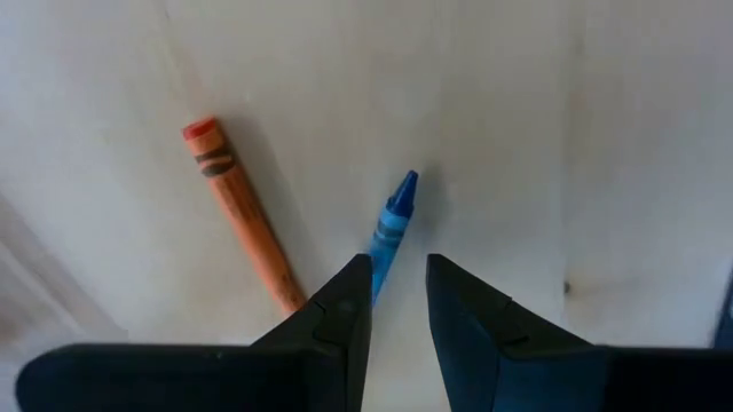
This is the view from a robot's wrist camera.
**Question:** If this photo were mirrored by mistake, on which side of the blue crayon at 395,215 would the orange crayon at 233,190 appear, right or left?
**Answer:** right

**Question:** If the photo were cut along a vertical line running between the blue crayon at 395,215 and the orange crayon at 233,190, which piece would hold the blue crayon at 395,215, the left or right one?
**Answer:** right

